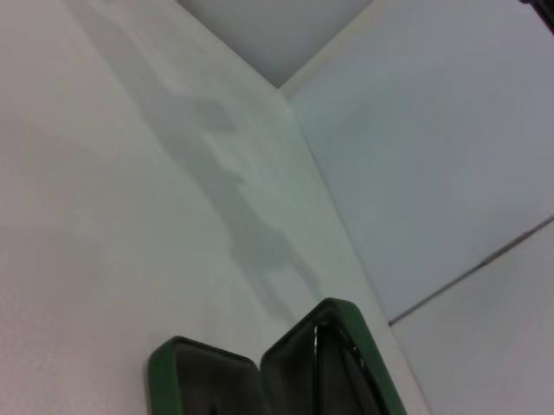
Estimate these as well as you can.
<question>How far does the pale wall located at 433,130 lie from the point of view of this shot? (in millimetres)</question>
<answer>Around 537 millimetres</answer>
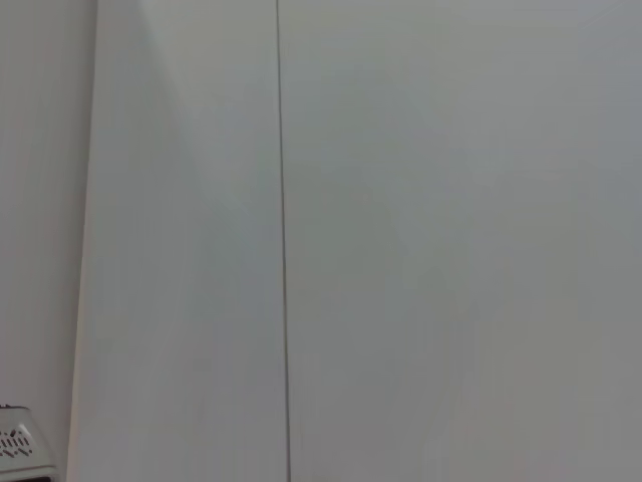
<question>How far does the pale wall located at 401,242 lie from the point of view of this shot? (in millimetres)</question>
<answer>Around 535 millimetres</answer>
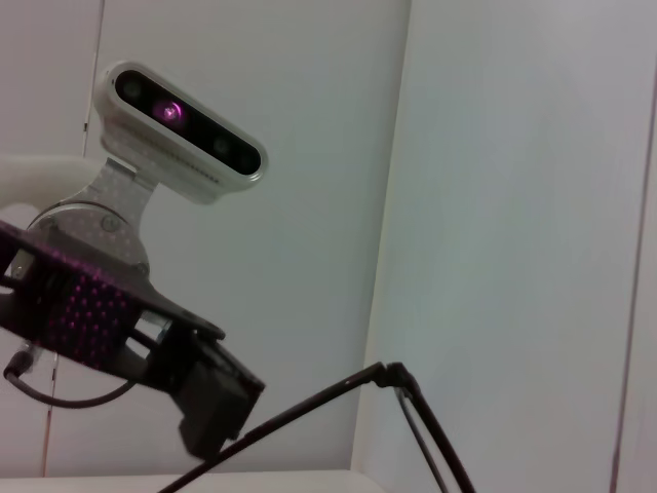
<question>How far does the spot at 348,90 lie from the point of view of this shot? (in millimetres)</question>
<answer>Around 801 millimetres</answer>
